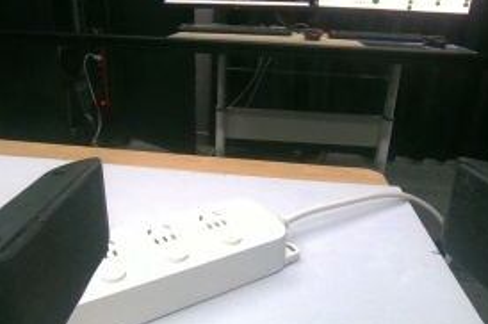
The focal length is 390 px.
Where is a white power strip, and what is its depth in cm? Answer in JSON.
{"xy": [177, 262], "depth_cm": 25.1}
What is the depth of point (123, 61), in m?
2.23
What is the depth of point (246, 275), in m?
0.28
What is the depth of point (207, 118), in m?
2.19
